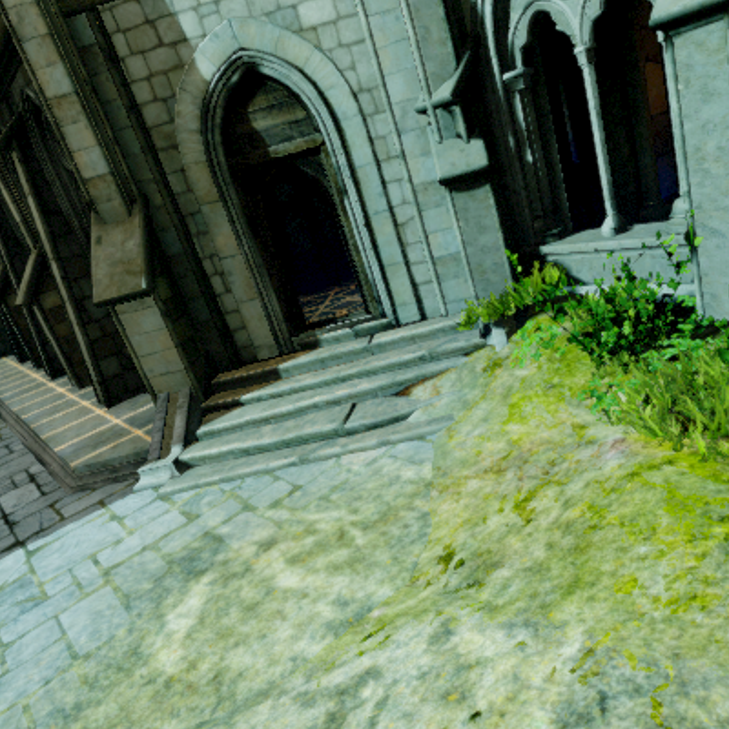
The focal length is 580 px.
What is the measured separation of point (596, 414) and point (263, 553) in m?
3.33

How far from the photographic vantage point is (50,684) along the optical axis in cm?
489

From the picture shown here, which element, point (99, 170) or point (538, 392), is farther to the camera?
point (99, 170)

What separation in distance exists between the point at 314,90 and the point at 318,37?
63cm

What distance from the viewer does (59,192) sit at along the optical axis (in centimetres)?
1017

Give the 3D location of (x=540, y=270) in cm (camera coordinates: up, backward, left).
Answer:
(127, -760, -240)

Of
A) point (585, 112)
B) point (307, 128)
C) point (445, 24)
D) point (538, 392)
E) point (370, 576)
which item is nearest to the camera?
point (370, 576)

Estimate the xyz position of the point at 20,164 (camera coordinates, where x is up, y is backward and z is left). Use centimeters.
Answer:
(314, -1000, 528)

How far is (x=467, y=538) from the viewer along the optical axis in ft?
14.4

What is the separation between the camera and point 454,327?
808cm

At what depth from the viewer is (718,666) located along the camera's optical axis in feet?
7.34

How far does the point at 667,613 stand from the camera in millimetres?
2617

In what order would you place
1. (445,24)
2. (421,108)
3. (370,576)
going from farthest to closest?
(421,108) > (445,24) > (370,576)

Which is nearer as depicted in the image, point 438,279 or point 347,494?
point 347,494

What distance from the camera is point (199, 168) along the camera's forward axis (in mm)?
8285

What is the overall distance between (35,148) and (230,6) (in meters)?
4.32

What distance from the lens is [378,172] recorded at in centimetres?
794

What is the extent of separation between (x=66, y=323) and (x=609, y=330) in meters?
11.3

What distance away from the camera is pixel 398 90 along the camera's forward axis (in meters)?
7.51

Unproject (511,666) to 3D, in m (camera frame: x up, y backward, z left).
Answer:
(-1.49, -2.82, -0.74)

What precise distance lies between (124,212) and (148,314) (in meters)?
1.39

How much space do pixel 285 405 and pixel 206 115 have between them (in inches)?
155

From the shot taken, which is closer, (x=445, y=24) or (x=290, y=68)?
(x=445, y=24)
